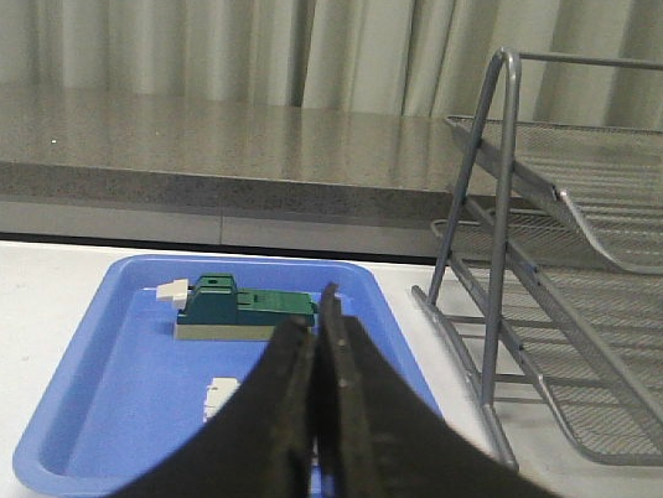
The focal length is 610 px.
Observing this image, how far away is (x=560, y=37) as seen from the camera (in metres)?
1.261

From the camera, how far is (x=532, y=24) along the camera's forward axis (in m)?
1.248

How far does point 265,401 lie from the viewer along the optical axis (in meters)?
0.088

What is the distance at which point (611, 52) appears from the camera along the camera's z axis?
4.186 feet

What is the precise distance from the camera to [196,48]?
119.6 centimetres

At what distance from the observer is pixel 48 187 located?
2.234ft

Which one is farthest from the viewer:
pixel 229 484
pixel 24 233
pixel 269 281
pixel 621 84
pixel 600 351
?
pixel 621 84

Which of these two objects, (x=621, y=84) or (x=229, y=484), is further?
(x=621, y=84)

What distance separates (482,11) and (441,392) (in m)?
0.955

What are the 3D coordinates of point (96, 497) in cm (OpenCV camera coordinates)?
(-12.6, 13.2, 33.1)

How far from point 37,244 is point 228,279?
29.1cm

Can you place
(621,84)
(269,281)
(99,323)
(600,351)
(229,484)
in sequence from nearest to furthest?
(229,484), (600,351), (99,323), (269,281), (621,84)

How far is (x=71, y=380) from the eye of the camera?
0.420 m

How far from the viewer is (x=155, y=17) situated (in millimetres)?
1162

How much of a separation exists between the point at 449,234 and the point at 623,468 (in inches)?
9.23

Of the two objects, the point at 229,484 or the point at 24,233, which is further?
the point at 24,233

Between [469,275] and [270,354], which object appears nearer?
[270,354]

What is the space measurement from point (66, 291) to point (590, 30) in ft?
3.754

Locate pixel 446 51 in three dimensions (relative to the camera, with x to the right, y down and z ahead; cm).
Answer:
(23.8, -40.8, 124.6)

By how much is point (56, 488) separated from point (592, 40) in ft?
4.233

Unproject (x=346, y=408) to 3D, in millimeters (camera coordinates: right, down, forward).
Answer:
(2, 22, 84)

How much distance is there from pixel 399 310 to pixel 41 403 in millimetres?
356

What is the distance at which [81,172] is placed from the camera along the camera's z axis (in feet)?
2.219
